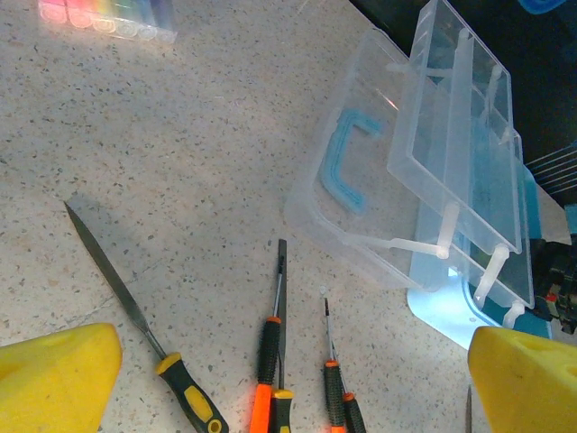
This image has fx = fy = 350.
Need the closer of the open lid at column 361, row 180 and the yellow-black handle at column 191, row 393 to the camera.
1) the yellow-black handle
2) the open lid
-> 1
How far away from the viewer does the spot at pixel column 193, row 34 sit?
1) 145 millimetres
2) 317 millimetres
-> 2
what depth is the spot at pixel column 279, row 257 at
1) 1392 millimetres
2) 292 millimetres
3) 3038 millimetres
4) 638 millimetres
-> 2
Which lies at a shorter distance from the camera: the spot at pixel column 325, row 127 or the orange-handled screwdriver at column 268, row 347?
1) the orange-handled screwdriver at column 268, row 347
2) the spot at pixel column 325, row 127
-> 1
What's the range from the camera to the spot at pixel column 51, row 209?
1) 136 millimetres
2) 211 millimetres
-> 2
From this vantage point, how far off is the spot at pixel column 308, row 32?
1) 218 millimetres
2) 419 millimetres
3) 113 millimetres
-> 2
